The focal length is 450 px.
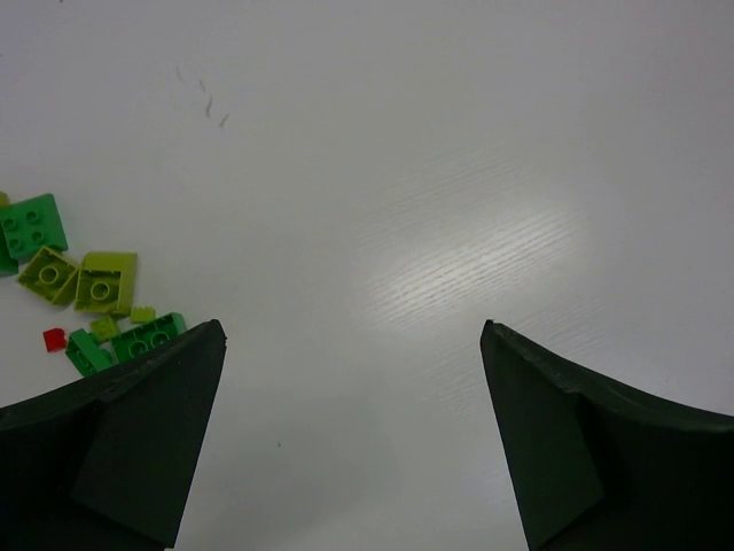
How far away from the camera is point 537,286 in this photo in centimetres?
36.4

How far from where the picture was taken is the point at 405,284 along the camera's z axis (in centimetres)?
35.7

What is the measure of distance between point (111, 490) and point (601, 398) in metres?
0.09

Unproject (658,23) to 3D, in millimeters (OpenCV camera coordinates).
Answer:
(266, -233, 412)

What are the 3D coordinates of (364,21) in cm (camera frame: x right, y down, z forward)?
(-0.6, -22.4, 39.3)

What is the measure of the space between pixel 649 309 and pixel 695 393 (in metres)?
0.07

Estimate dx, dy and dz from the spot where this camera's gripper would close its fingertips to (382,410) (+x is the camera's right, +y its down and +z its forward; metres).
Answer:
(0.015, 0.083, 0.192)

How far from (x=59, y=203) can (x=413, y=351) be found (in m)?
0.30

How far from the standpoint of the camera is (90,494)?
79 millimetres

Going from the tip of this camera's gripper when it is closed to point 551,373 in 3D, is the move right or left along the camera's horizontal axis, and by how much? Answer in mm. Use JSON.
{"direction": "right", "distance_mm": 45}

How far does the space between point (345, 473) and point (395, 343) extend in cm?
10.2

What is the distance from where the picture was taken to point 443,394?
345 millimetres

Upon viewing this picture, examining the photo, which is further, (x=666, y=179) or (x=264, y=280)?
(x=666, y=179)

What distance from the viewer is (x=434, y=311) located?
35.5 centimetres

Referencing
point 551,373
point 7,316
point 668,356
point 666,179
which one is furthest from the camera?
point 666,179

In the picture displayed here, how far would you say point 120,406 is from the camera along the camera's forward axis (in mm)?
89

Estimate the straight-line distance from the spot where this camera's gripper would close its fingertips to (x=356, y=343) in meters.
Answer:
0.20

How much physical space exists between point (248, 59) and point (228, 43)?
0.02 metres

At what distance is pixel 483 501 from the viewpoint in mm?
335

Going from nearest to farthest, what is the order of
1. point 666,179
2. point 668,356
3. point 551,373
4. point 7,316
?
point 551,373, point 7,316, point 668,356, point 666,179

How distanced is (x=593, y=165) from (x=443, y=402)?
0.24m

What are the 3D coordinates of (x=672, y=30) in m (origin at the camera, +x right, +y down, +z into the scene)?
(0.279, -0.227, 0.412)

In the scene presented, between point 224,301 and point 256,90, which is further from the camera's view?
point 256,90

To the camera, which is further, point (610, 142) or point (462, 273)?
point (610, 142)

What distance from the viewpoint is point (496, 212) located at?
0.37 m

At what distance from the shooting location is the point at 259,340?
0.34 meters

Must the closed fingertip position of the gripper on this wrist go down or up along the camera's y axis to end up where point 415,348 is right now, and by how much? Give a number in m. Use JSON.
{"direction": "down", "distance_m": 0.038}
